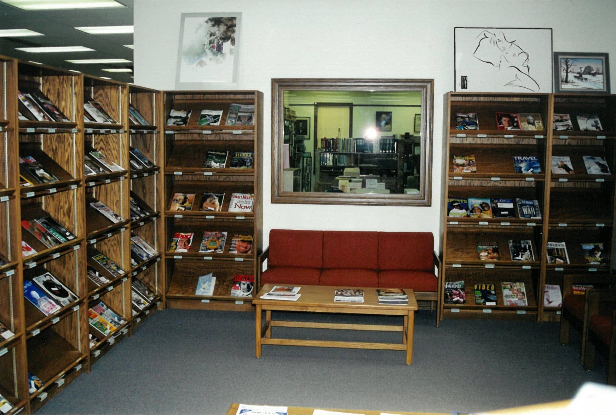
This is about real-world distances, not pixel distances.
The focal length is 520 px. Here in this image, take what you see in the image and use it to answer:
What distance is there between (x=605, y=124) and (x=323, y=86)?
299 cm

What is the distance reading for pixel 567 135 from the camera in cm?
522

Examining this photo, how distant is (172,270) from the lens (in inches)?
234

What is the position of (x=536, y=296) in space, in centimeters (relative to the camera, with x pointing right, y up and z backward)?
(241, -94, -551)

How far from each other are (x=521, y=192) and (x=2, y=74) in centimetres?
490

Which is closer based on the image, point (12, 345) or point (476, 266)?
point (12, 345)

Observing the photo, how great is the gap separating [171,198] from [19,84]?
2.25 metres

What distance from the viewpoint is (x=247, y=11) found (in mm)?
5742

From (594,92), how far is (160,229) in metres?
4.83

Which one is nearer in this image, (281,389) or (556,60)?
(281,389)

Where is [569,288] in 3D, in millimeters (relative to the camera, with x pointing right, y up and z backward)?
(2416, -753, -4827)

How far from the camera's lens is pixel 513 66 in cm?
554

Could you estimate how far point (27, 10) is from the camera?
264 inches

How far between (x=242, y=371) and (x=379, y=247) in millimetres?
2192

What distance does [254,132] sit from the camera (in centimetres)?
551

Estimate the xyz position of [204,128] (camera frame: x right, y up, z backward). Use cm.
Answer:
(-109, 84, -554)

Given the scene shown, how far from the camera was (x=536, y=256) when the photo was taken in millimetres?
5534

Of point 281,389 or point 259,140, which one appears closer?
point 281,389

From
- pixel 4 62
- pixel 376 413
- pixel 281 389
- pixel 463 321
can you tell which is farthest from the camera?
pixel 463 321

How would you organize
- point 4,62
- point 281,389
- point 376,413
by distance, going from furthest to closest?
point 281,389 > point 4,62 > point 376,413

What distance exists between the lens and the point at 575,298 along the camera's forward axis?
4.59m

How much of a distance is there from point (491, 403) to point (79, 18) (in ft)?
22.5

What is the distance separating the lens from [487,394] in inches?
150
